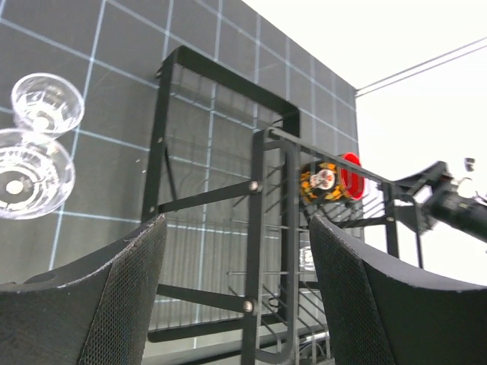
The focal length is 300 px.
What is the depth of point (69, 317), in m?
0.065
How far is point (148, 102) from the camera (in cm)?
46.2
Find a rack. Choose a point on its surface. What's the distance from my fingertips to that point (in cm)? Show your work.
Where the fingertips would meet: pixel (237, 220), depth ≈ 14.9 cm
Rack: pixel (210, 285), depth ≈ 48.4 cm
Forward = object depth - fingertip depth = 48.4 - 14.9 = 33.5 cm
Right of the fingertips ≈ -5.2 cm
Down from the fingertips ≈ 14.7 cm
Total distance = √(forward² + right² + down²) = √(33.5² + (-5.2)² + 14.7²) = 37.0 cm
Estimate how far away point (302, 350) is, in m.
0.593
